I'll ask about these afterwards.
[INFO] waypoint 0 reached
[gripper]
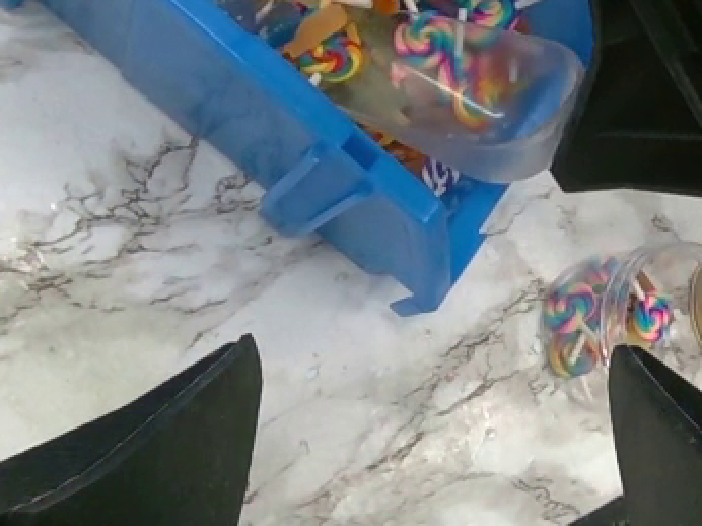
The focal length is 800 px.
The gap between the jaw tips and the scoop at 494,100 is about 7 in.
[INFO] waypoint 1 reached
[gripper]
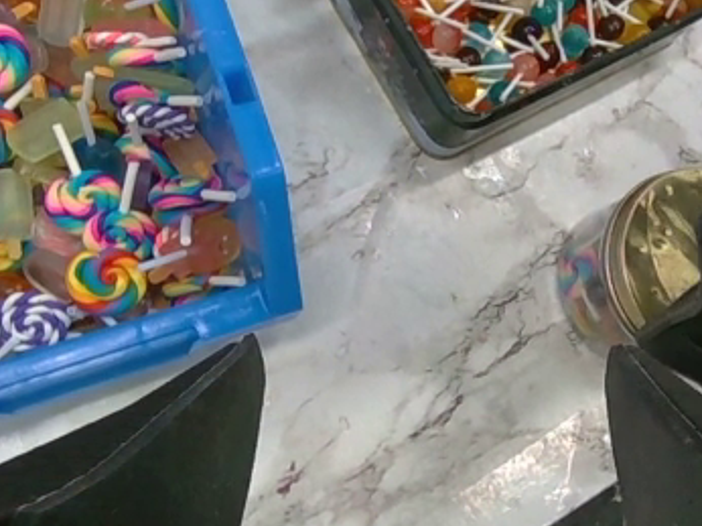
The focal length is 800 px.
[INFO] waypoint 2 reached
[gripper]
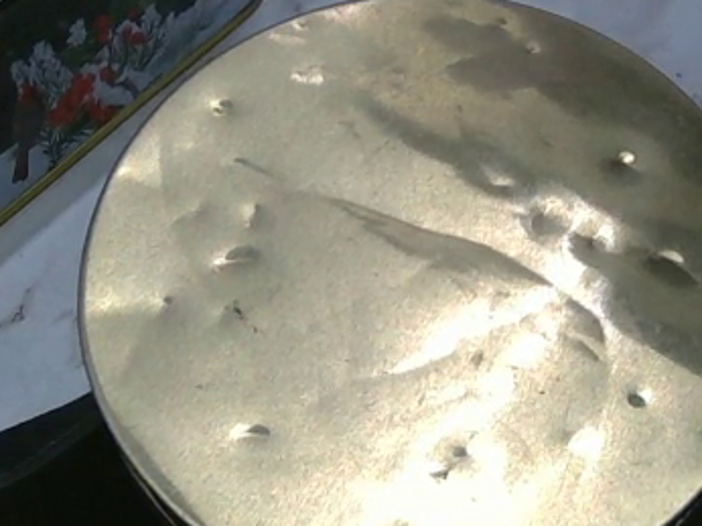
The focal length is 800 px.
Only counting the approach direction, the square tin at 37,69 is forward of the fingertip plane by 2 in.
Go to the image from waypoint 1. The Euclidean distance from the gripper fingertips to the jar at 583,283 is 9 in.
